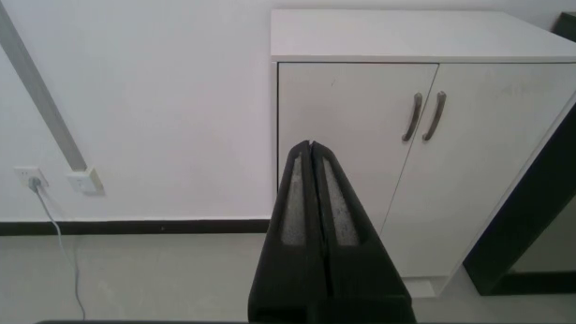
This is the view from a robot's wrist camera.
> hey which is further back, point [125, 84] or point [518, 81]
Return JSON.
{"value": "point [125, 84]"}
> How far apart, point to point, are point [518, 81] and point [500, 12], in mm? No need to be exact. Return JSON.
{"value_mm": 299}
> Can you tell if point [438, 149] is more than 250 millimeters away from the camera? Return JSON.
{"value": true}
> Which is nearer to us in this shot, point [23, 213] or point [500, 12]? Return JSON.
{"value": "point [500, 12]"}
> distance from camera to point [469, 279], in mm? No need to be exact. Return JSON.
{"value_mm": 1001}
